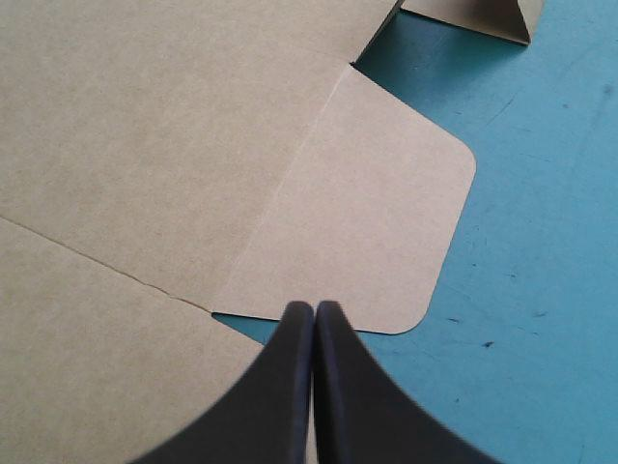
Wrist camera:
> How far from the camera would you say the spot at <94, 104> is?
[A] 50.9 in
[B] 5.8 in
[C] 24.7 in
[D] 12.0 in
[D]
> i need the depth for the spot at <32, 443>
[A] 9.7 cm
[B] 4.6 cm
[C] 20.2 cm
[C]
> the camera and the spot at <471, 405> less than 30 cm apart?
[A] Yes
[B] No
[A]
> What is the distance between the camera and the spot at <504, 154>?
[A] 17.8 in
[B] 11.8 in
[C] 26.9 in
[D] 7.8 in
[B]
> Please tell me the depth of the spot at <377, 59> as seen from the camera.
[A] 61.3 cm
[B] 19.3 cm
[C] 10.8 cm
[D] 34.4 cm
[D]
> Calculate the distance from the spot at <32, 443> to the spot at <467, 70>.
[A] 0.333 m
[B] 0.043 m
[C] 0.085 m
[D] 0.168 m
[A]
